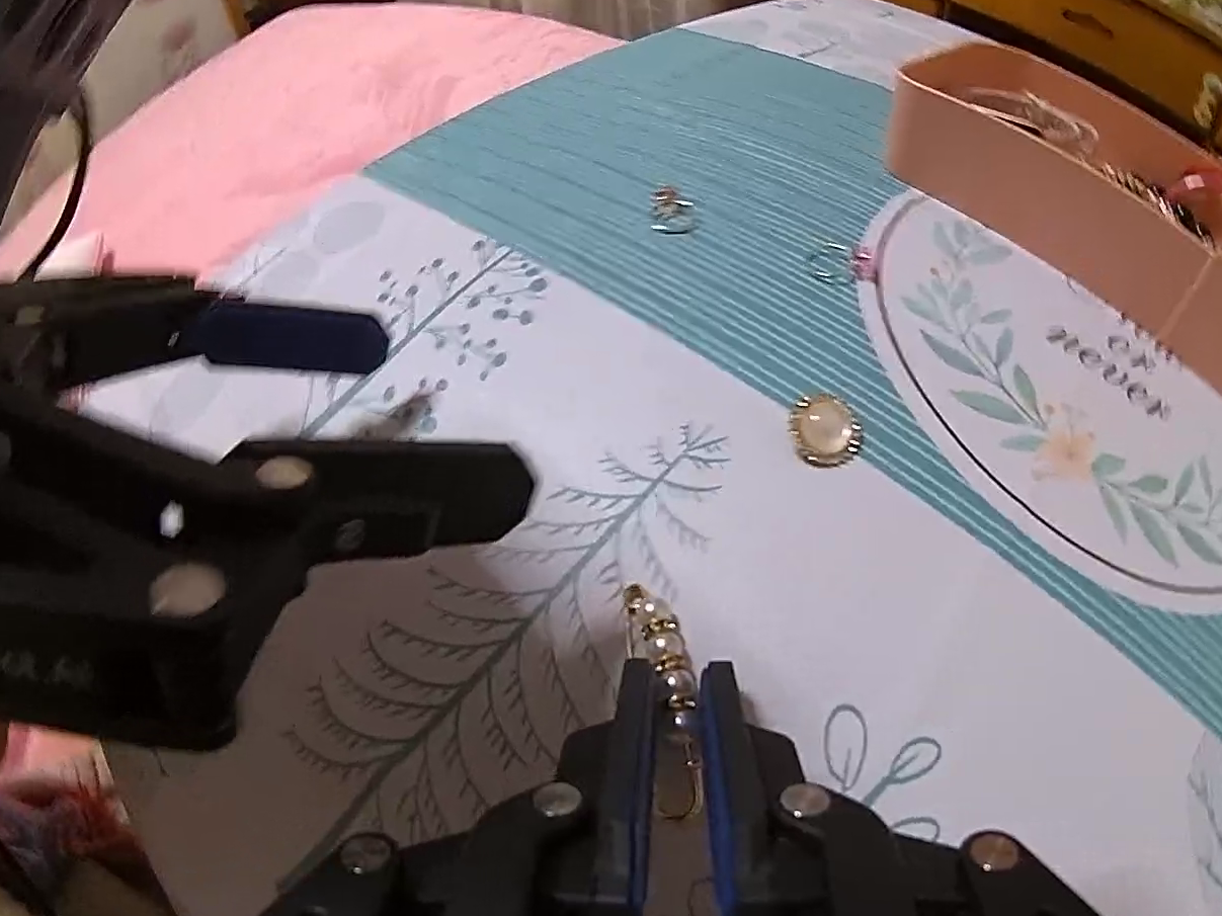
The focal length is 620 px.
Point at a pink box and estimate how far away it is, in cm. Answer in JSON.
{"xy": [1059, 227], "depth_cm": 18.2}
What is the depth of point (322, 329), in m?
0.14
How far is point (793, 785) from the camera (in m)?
0.08
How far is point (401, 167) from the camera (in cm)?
24.4
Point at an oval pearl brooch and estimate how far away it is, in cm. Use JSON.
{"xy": [823, 429], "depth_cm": 15.7}
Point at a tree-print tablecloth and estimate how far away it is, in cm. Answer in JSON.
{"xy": [927, 632], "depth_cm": 13.5}
